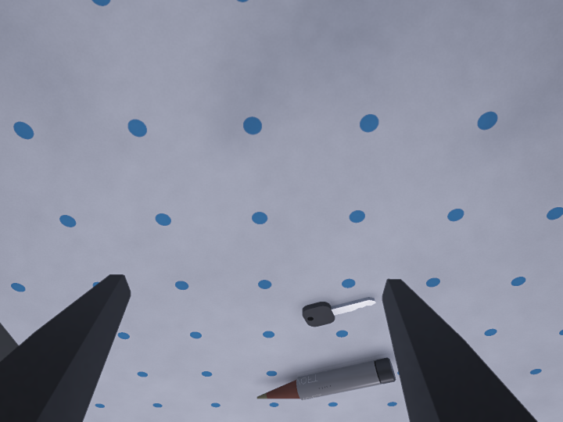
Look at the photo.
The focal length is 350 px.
> Which has the lower depth value, pixel 406,87 or the marker near 335,381? Reply in plain English.
Pixel 406,87, by the look of it.
> Are the camera and pixel 546,19 separated by more than 200 mm? True or false?
false
> Quick one: the key near 328,312 nearer the lens than pixel 389,359? True or false?
true
